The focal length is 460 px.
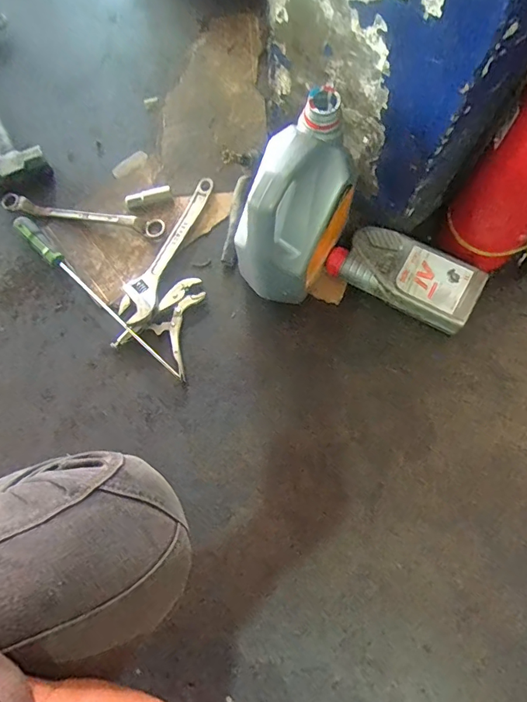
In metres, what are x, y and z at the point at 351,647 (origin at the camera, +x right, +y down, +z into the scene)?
(0.124, 0.421, 0.655)

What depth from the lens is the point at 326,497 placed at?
0.70 metres

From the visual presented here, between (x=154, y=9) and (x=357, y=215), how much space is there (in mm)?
572

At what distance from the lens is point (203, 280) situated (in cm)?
78.8

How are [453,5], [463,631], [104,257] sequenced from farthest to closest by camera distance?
[104,257], [463,631], [453,5]

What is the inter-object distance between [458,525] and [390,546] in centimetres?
10.5

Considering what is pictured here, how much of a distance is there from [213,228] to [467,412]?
0.51m

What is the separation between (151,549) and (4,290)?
65.4 centimetres

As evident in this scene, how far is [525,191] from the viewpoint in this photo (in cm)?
56.7

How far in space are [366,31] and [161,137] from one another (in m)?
0.45

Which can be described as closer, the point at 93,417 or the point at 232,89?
the point at 93,417

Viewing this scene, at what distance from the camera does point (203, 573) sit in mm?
682

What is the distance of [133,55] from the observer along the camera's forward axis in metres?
0.86

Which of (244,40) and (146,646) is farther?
(244,40)

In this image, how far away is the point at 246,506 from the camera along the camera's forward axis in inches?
27.46

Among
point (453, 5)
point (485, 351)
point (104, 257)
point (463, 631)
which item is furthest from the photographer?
point (104, 257)

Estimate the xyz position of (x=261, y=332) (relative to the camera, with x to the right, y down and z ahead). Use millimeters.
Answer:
(-3, -31, 763)

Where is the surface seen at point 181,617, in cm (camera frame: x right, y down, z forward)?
(-11.8, 38.5, 66.9)

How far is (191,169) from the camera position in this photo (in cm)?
81.7

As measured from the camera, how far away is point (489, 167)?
58.6 centimetres

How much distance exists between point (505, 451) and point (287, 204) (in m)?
0.49

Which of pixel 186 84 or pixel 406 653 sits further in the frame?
pixel 186 84

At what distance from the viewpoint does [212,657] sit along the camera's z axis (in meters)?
0.65
